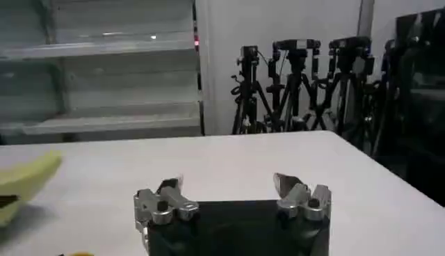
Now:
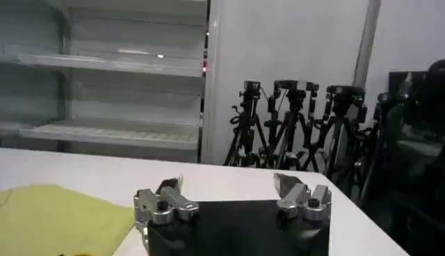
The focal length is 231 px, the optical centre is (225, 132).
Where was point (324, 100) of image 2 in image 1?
[327, 57]
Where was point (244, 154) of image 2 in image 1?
[249, 124]
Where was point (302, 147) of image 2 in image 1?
[308, 109]
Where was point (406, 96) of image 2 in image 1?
[417, 39]
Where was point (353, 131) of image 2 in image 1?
[361, 86]
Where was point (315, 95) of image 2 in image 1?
[317, 53]
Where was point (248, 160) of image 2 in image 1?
[254, 128]
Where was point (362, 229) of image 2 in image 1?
[376, 181]
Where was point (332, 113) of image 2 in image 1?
[336, 70]
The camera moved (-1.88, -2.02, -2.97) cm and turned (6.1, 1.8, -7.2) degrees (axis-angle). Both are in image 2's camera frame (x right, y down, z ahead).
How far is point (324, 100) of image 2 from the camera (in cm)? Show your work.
Same point in image 1: (327, 57)
Lens distortion: small
Without the rotation = (327, 57) rotated by (-6.1, -1.8, 7.2) degrees = (323, 96)
Shift in y = 96 − 100 = -4 px, too small to triangulate
Depth by eye ≈ 168.0 cm
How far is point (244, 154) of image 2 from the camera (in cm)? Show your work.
Same point in image 1: (249, 124)
Lens distortion: small
Without the rotation = (249, 124) rotated by (-6.1, -1.8, 7.2) degrees = (241, 151)
Shift in x = 241 − 244 = -3 px, too small to triangulate
Depth by eye ≈ 122.2 cm
